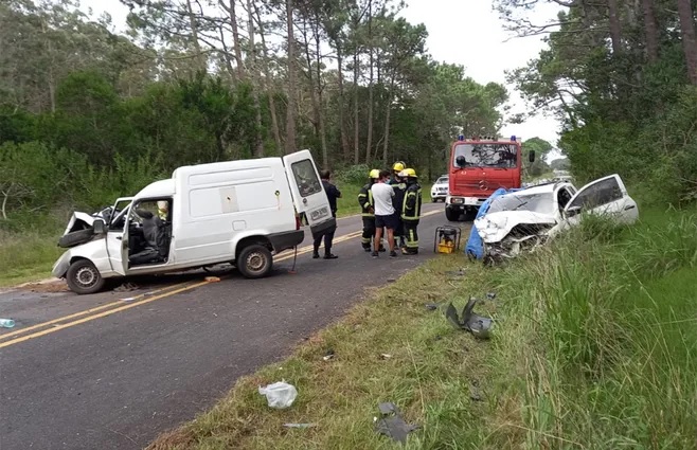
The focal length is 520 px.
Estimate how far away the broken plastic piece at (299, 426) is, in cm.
362.1
